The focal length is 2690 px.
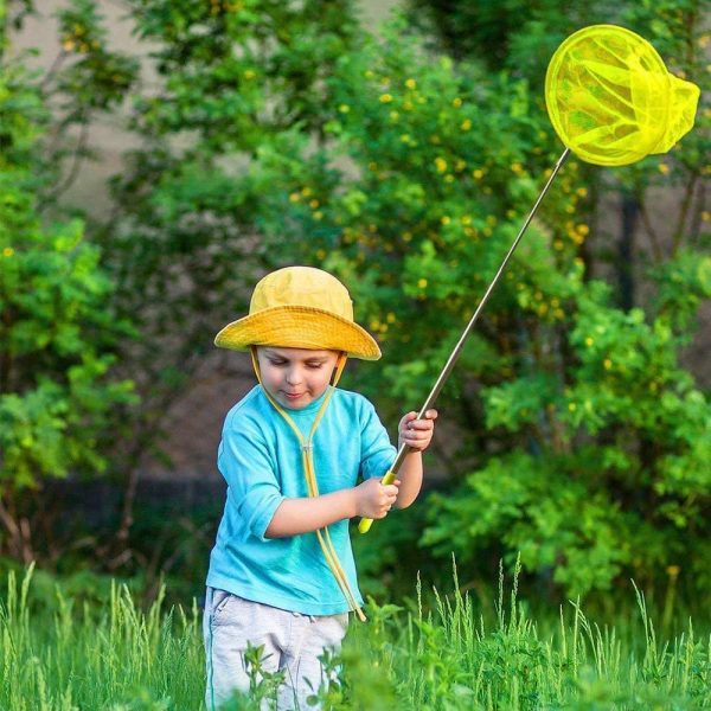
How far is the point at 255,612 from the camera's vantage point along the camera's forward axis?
5645 mm

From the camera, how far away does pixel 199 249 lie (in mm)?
13089

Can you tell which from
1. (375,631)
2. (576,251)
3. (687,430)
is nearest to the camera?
(375,631)

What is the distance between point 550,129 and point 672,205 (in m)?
2.29

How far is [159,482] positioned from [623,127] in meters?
9.00

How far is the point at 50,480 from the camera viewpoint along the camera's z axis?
1374 cm

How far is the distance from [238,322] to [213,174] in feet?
21.6

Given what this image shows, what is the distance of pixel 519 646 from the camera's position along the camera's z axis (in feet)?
18.7

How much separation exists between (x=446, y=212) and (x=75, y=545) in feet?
9.00

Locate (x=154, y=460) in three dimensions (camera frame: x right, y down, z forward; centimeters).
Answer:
(-108, 56, 1444)

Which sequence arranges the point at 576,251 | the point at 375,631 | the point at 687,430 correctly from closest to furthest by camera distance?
1. the point at 375,631
2. the point at 687,430
3. the point at 576,251

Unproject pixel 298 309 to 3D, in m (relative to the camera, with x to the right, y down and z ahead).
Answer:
(-0.12, -0.09, 5.60)

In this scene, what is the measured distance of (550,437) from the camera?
36.9 feet

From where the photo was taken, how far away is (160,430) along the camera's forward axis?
512 inches

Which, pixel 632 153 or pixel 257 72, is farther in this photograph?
pixel 257 72

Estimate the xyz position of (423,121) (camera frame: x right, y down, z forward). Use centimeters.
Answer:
(27, -92, 1058)

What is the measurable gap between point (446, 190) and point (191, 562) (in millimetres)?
2641

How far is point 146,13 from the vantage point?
12415mm

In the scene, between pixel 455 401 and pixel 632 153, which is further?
pixel 455 401

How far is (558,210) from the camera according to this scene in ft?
35.8

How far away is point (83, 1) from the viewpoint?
41.3 feet

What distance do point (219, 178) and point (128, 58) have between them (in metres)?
1.32

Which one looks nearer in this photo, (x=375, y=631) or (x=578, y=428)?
(x=375, y=631)
